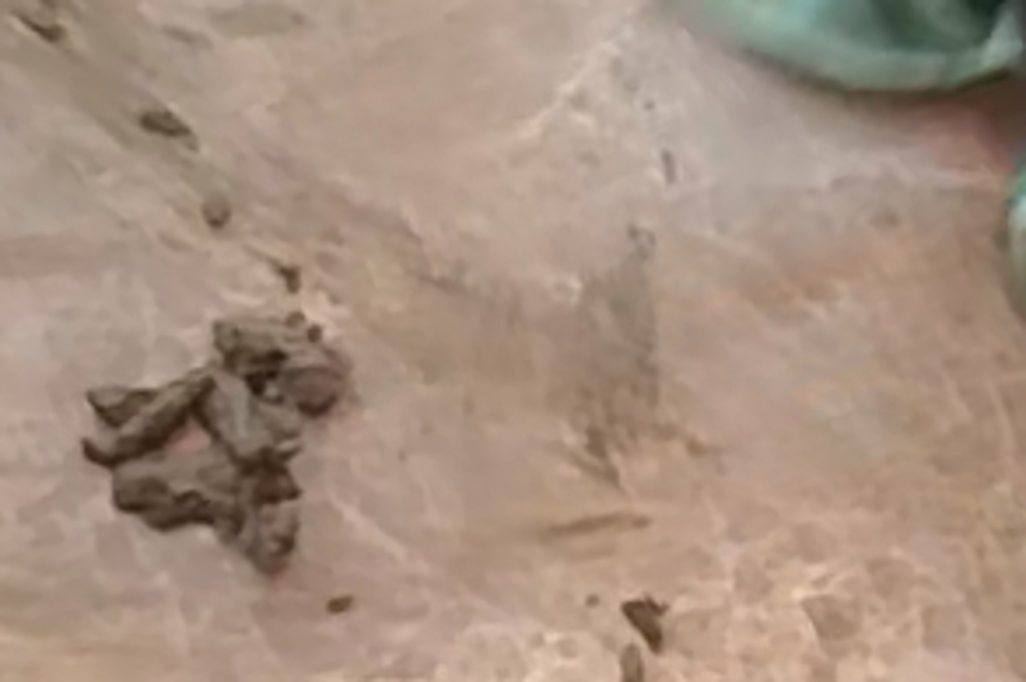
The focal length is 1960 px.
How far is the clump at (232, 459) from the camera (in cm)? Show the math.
Edge pixels: (302, 314), (227, 543)
True span ≈ 5.2 cm
Span in pixels = √((302 − 227)² + (543 − 314)²) = 241 px
Distance from the camera = focal length × true span ÷ span in pixels = 1960 × 5.2 ÷ 241 = 42.3 cm
